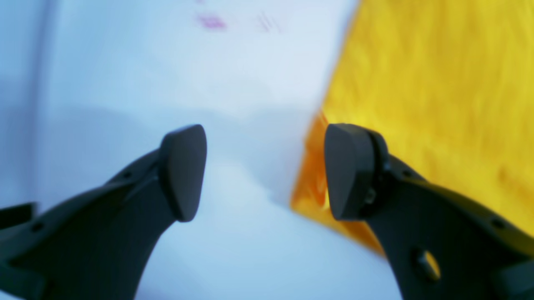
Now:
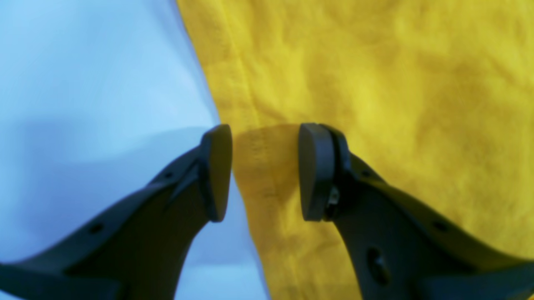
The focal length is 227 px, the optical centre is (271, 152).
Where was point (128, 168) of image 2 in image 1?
[256, 226]
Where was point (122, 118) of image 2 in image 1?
[269, 188]
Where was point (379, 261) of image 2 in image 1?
on the gripper
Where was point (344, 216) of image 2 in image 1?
on the gripper
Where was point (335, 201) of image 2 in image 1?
on the gripper
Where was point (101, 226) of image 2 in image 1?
on the gripper
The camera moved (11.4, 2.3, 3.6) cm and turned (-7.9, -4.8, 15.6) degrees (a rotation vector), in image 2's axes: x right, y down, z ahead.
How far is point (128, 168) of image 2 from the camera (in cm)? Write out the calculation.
Match in image 1: (256, 226)
Lens distortion: small
Without the rotation = (256, 226) rotated by (7.9, 4.8, -15.6) degrees = (291, 192)
Parallax in x = 291 - 128 = 163 px
Pixels from centre = 291 - 271 = 20 px
Depth = (focal length * move right - pixels from centre * move ahead) / parallax = (227 * 11.4 - 20 * 3.6) / 163 = (2587.8 - 72) / 163 = 2515.8 / 163 = 15.4 cm
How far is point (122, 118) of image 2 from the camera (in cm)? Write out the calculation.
Match in image 1: (269, 188)
Lens distortion: small
Without the rotation = (269, 188) rotated by (7.9, 4.8, -15.6) degrees = (293, 154)
Parallax in x = 293 - 122 = 171 px
Pixels from centre = 293 - 271 = 22 px
Depth = (focal length * move right - pixels from centre * move ahead) / parallax = (227 * 11.4 - 22 * 3.6) / 171 = (2587.8 - 79.2) / 171 = 2508.6 / 171 = 14.7 cm
